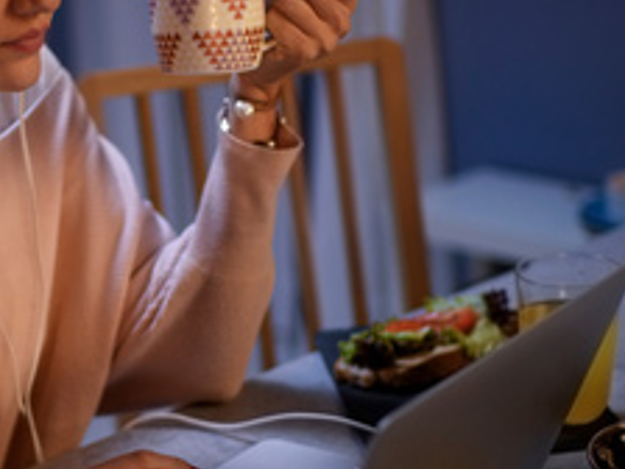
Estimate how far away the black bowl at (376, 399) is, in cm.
133.0
